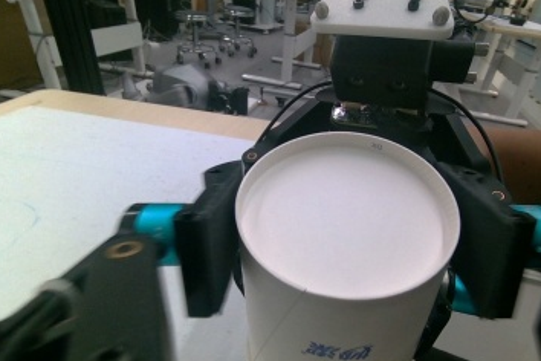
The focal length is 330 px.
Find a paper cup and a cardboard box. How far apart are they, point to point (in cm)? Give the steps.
Paper cup: pixel (347, 216), depth ~ 8.3 cm
Cardboard box: pixel (12, 72), depth ~ 201.0 cm
Offset in the image plane ~ 193.6 cm
Depth offset = 201.0 - 8.3 = 192.7 cm
Straight-line distance = sqrt(offset in the image plane**2 + depth offset**2) = sqrt(193.6**2 + 192.7**2) = 273.2 cm
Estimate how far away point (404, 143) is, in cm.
15.7
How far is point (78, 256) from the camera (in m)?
0.258
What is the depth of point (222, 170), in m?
0.097
